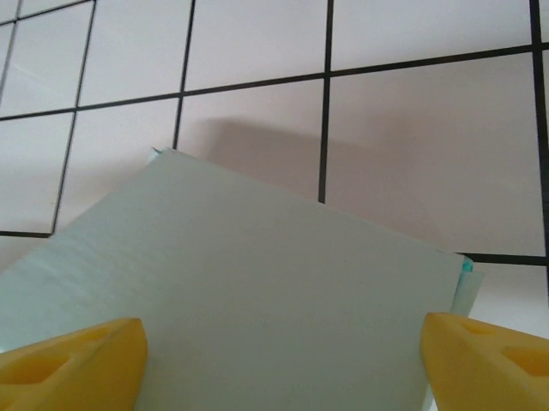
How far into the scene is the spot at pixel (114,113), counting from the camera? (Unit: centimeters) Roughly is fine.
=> 25 centimeters
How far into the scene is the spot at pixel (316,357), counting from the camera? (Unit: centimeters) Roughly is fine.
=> 10 centimeters
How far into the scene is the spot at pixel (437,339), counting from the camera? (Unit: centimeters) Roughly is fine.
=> 8 centimeters
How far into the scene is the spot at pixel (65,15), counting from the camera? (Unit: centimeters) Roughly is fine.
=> 29 centimeters
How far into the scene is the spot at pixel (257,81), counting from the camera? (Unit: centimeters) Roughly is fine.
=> 21 centimeters
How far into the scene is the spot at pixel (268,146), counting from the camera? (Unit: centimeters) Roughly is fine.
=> 20 centimeters
